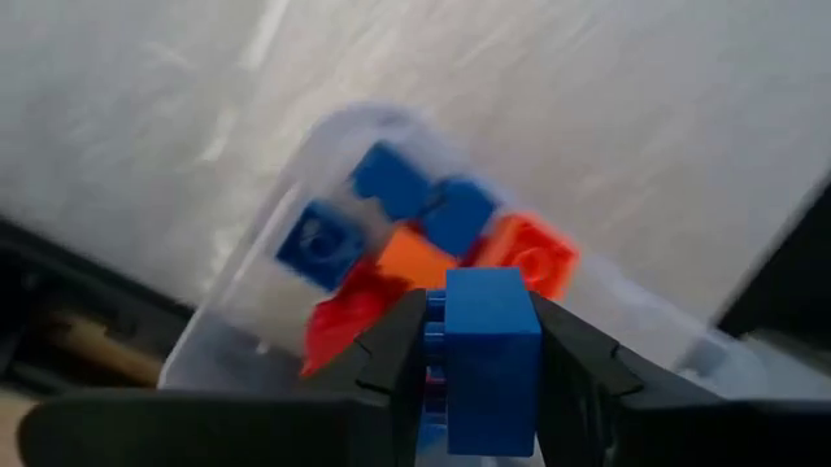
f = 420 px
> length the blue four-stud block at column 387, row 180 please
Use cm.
3.3
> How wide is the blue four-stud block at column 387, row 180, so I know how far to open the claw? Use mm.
21
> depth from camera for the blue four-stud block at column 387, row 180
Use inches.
7.4
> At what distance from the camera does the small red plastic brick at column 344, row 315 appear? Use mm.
193
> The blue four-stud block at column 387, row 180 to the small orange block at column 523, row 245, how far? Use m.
0.066
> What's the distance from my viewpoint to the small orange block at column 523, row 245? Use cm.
17.7
